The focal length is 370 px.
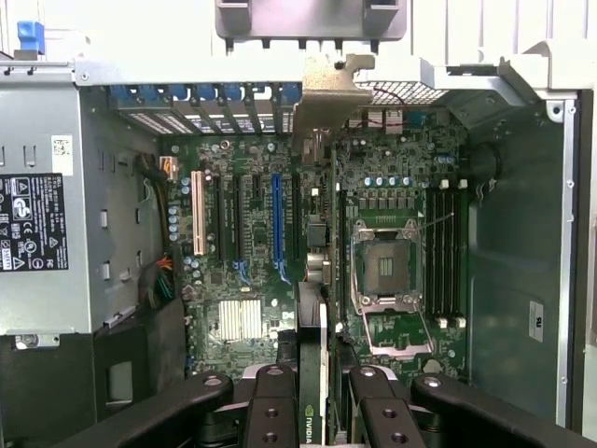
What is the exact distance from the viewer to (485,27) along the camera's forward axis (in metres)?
0.406

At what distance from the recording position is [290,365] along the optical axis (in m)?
0.118

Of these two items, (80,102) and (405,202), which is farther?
(405,202)

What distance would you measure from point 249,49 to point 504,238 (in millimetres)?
324

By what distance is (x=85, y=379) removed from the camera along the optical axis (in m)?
0.245

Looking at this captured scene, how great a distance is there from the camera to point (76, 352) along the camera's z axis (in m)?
0.245

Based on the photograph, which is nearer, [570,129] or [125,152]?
[570,129]

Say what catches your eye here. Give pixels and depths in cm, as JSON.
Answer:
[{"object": "CPU socket", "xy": [384, 265], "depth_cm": 39.6}]

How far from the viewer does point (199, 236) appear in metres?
0.377

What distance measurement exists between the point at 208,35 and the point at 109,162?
205 mm

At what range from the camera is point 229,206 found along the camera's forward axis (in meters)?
0.388

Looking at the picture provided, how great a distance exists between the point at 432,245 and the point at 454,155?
0.329ft

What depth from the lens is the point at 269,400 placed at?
0.089 meters

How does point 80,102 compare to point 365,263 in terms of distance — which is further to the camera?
point 365,263

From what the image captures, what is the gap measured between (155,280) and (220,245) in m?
0.079

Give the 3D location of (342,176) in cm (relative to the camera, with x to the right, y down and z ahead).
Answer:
(4.8, -5.4, 39.0)

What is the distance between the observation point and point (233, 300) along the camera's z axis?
392mm

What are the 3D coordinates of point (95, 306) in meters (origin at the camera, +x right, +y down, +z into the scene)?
(-0.140, 0.054, 0.252)
